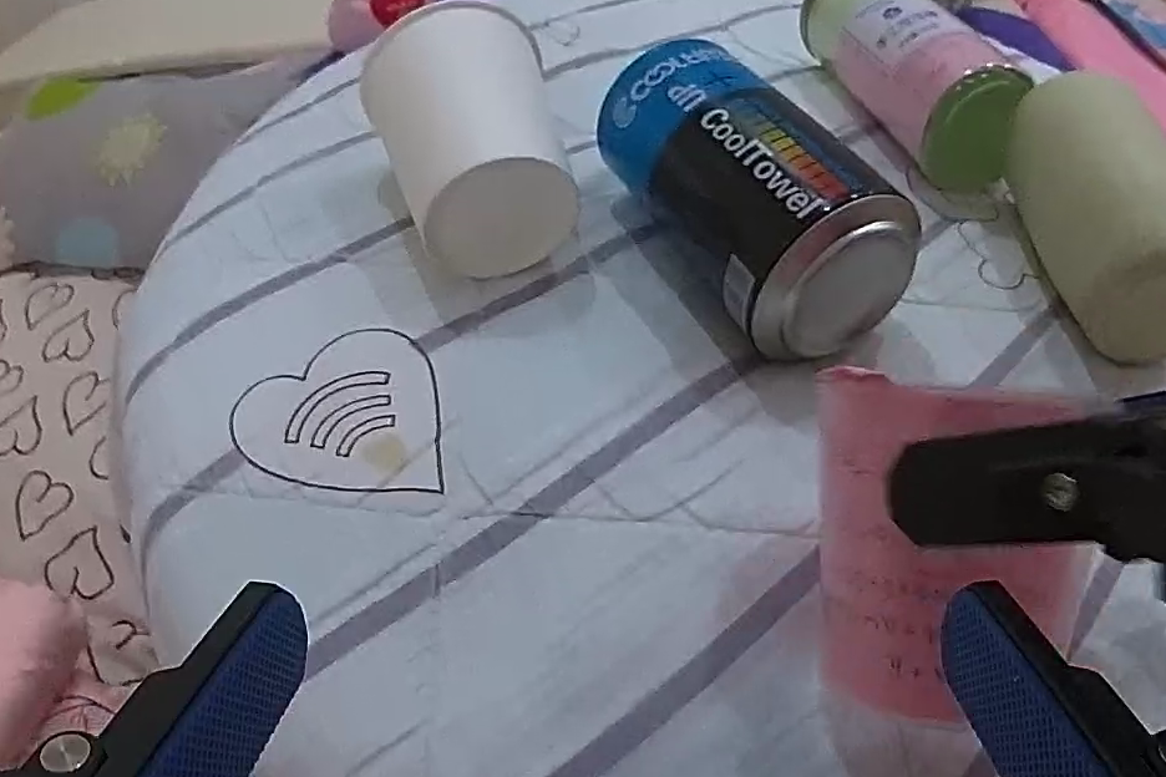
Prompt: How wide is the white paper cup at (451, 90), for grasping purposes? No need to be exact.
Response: Roughly 0.06 m

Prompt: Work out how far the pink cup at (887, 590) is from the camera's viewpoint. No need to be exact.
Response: Roughly 0.15 m

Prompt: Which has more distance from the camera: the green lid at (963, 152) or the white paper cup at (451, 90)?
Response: The green lid

